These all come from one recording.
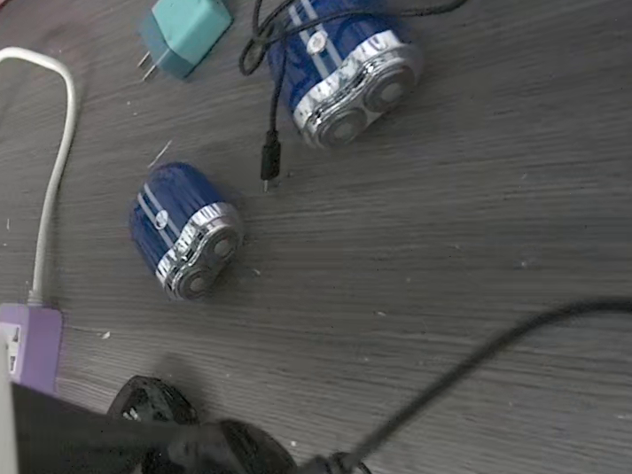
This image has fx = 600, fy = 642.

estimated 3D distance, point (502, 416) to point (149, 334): 19.5 cm
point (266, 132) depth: 34.8 cm
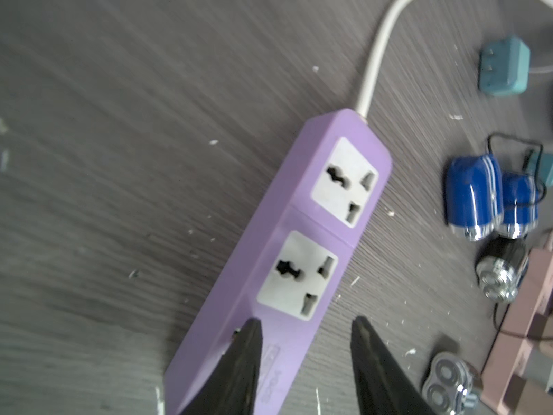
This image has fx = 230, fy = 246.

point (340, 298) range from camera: 16.3 cm
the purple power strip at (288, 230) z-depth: 10.2 cm
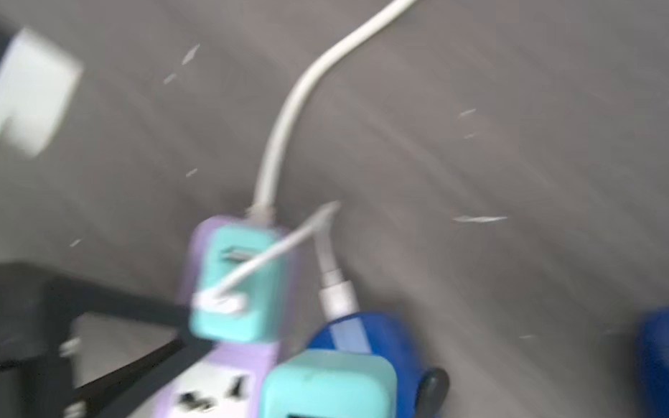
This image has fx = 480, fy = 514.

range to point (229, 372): 21.2 cm
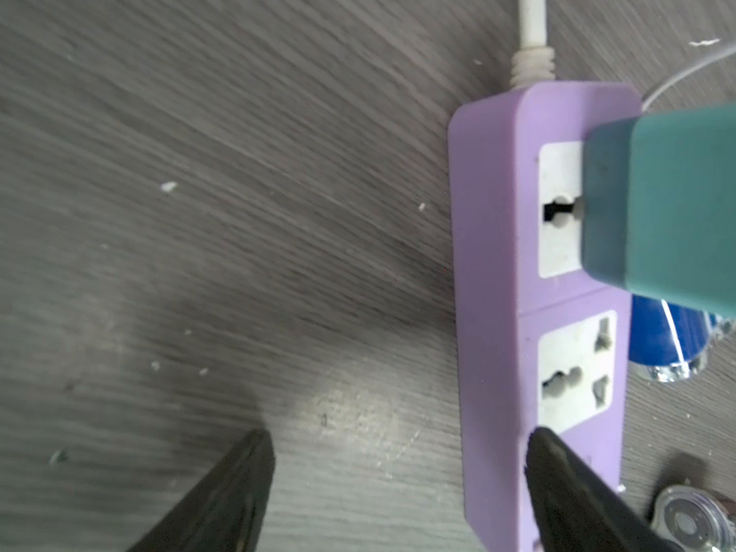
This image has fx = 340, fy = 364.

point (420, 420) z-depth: 12.2 cm
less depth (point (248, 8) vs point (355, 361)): point (248, 8)
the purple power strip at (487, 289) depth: 9.8 cm
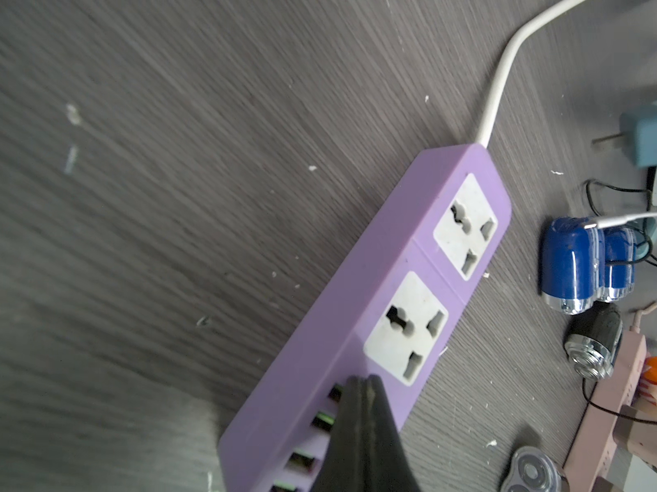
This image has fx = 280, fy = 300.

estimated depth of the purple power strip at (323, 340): 9.5 cm
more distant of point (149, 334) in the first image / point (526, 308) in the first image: point (149, 334) in the first image
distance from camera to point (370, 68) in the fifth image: 11.3 cm
